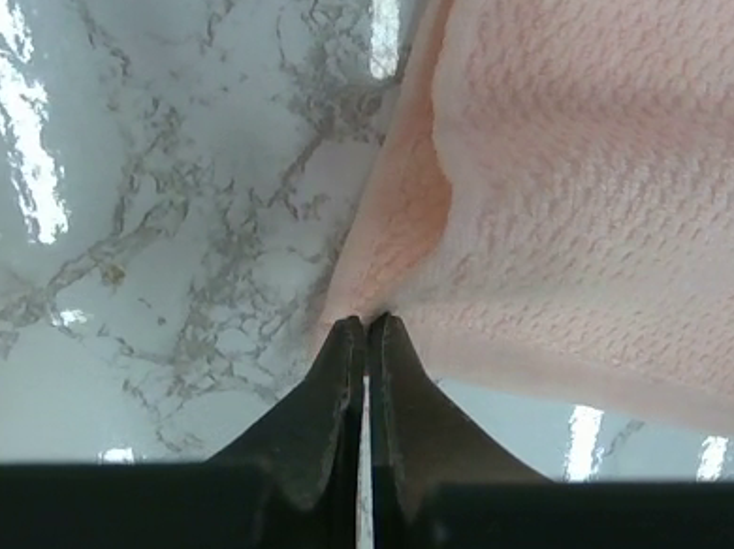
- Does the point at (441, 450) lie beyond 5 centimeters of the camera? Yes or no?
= Yes
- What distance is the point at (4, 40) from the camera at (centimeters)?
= 13.3
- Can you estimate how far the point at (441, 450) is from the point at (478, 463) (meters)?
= 0.006
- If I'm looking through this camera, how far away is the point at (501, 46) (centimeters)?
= 15.4
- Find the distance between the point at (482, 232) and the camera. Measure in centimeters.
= 16.3
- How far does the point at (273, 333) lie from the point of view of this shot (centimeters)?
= 17.9
